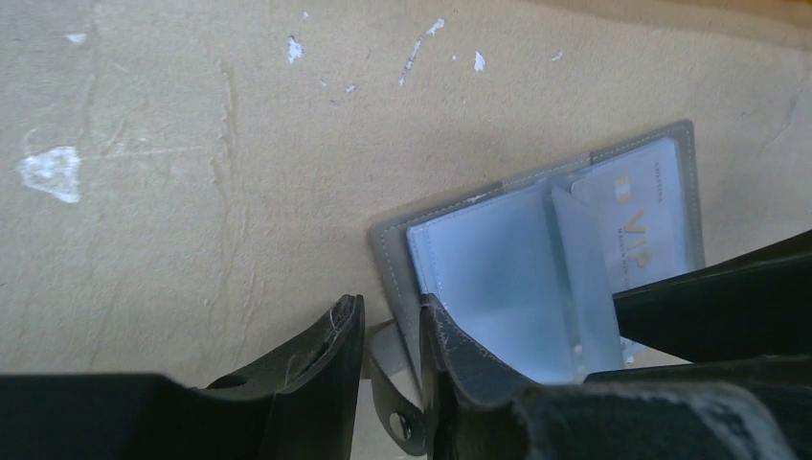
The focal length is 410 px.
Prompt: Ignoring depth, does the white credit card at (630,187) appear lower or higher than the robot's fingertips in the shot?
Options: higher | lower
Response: higher

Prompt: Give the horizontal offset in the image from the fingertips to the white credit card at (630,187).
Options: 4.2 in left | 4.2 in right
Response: 4.2 in right

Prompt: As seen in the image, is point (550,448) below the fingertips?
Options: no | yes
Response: yes

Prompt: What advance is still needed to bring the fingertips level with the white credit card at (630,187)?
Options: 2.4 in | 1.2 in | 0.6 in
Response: 2.4 in

